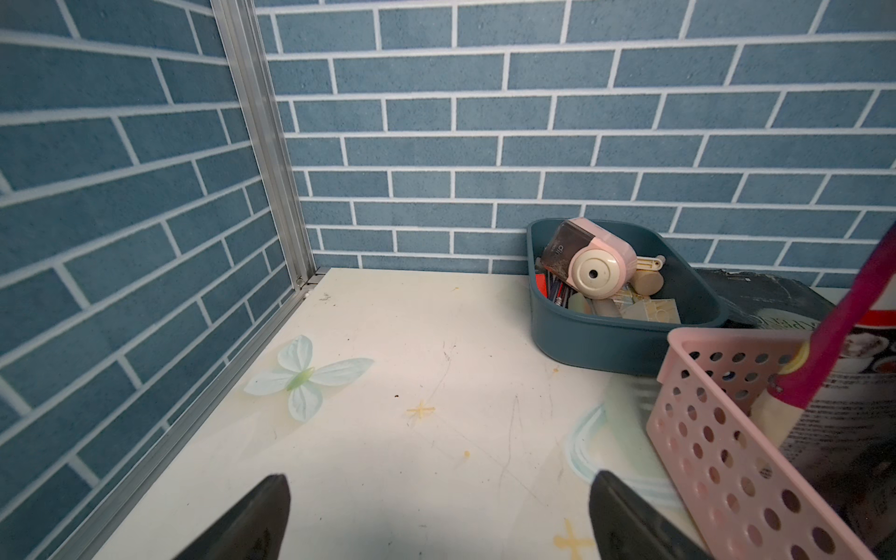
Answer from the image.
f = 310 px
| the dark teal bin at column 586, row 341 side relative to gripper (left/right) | right |
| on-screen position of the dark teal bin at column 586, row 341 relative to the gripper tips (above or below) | above |
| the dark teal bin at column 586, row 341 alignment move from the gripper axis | right by 134 millimeters; down by 71 millimeters |
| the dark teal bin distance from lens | 283 millimeters |
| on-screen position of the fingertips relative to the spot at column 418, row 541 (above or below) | above |
